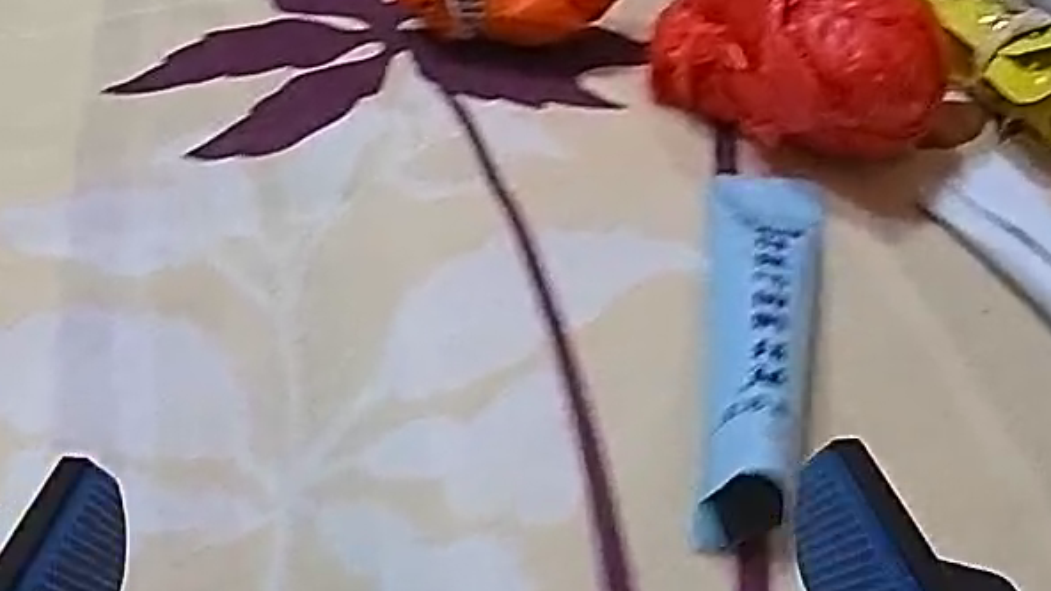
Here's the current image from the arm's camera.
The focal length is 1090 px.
Is the blue sachet at [760, 361] under 9 mm across? Reply YES or NO. NO
In this wrist-camera shot, is the yellow wrapper at [1030, 68] to the right or the left of the blue sachet at [760, 361]? Right
The yellow wrapper at [1030, 68]: which way does the red plastic bag at [799, 32] have to move to get there, right or left? Right
When the yellow wrapper at [1030, 68] is moved to the blue sachet at [760, 361], is the motion up or down in the image? Down
To put the red plastic bag at [799, 32] at the blue sachet at [760, 361], which way in the frame must it move? Answer with up or down. Down
